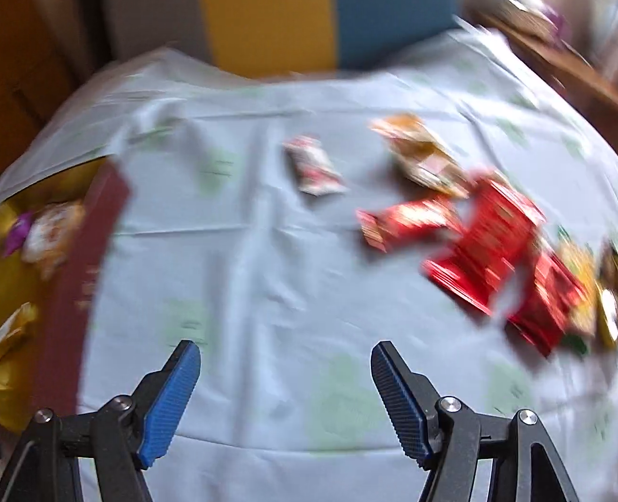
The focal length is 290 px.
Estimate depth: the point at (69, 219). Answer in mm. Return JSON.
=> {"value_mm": 222}
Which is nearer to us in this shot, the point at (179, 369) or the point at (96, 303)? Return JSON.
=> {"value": "point at (179, 369)"}
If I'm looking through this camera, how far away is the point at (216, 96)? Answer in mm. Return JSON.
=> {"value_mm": 360}
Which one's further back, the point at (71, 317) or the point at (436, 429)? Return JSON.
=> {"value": "point at (71, 317)"}
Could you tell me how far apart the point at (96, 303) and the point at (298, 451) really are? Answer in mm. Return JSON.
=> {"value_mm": 209}
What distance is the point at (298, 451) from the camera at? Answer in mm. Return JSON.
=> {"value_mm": 150}
